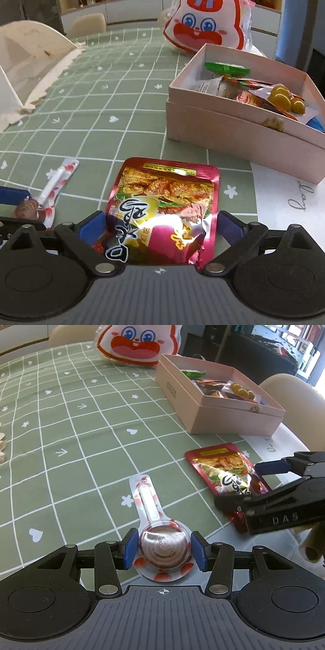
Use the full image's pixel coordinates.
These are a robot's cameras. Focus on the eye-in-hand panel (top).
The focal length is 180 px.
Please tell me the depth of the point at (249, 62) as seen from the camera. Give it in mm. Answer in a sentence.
The point at (249, 62) is at a depth of 266 mm.

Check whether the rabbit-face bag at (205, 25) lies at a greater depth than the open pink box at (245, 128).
yes

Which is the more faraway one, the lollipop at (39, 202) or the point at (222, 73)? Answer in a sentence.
Between the lollipop at (39, 202) and the point at (222, 73), the greater distance from the camera belongs to the point at (222, 73).

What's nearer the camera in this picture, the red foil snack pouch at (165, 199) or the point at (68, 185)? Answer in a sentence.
Between the red foil snack pouch at (165, 199) and the point at (68, 185), the one that comes first in depth is the red foil snack pouch at (165, 199).

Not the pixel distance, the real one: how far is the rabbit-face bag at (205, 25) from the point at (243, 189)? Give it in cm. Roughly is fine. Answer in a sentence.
The real-world distance between the rabbit-face bag at (205, 25) and the point at (243, 189) is approximately 36 cm.

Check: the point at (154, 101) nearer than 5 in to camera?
no

